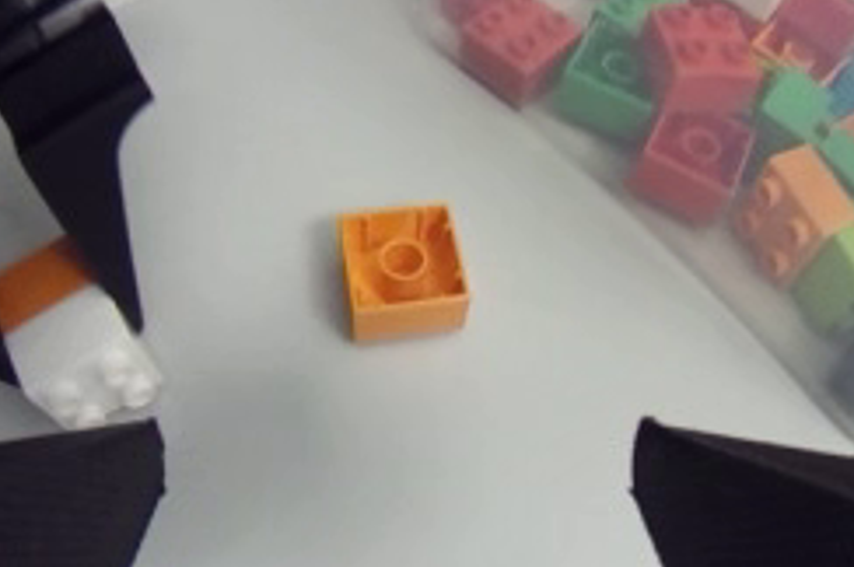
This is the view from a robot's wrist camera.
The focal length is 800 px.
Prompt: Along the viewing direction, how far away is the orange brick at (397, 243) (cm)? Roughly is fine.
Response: About 22 cm.

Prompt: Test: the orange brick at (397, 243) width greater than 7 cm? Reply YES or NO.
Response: NO.

